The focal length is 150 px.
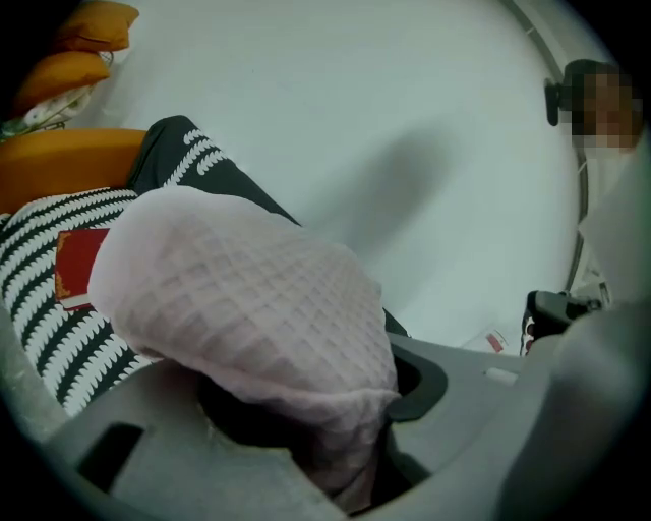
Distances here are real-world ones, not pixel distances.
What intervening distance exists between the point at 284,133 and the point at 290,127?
1.02 inches

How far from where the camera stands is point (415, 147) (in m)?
0.389

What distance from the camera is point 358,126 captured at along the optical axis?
370 millimetres

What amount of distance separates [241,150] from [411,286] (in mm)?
812

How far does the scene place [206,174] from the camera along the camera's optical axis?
0.366 meters

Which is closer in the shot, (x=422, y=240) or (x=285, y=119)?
(x=285, y=119)

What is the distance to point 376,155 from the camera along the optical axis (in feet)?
1.336

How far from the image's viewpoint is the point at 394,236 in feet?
1.693

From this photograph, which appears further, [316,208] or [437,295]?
[437,295]

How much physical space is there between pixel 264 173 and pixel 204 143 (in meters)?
0.237

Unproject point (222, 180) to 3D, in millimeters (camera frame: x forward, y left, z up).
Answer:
(386, 315, 235)

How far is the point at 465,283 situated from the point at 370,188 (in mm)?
666

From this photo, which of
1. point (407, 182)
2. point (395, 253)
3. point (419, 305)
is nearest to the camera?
point (407, 182)

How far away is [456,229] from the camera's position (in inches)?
19.56

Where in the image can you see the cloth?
[245,296]

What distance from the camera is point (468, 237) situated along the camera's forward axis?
50.8 centimetres

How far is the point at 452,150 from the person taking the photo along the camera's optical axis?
378mm

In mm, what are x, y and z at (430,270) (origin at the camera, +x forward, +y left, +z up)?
(572, -439, -52)
